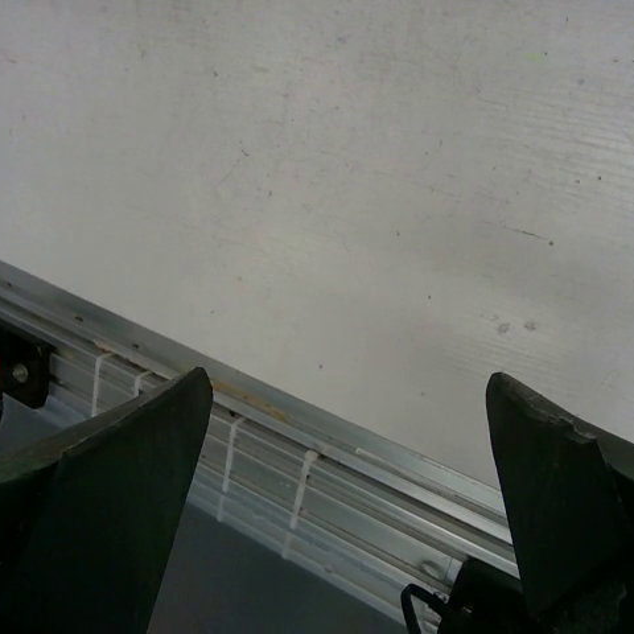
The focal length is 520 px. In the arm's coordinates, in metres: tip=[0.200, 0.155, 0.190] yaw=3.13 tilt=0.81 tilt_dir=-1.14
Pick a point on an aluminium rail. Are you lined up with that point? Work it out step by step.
Aluminium rail: at (341, 461)
Spot straight below the gripper: (480, 307)
Offset right in the image ≈ -0.098 m
Offset up in the image ≈ -0.121 m
Image right, in the arm's axes = (cos(yaw), sin(yaw)) = (cos(3.13), sin(3.13)) = (-1.000, 0.012)
Image up, in the arm's axes = (-sin(yaw), cos(yaw)) = (-0.012, -1.000)
Move = offset right · image right + offset up · image up = -0.098 · (-1.000, 0.012) + (-0.121) · (-0.012, -1.000) = (0.099, 0.120) m
Goal = tip + move = (0.200, 0.155) + (0.099, 0.120) = (0.299, 0.275) m
Distance to move = √(0.099² + 0.120²) = 0.156 m
Lined up (within 0.02 m)? 0.156 ≥ 0.02, so no
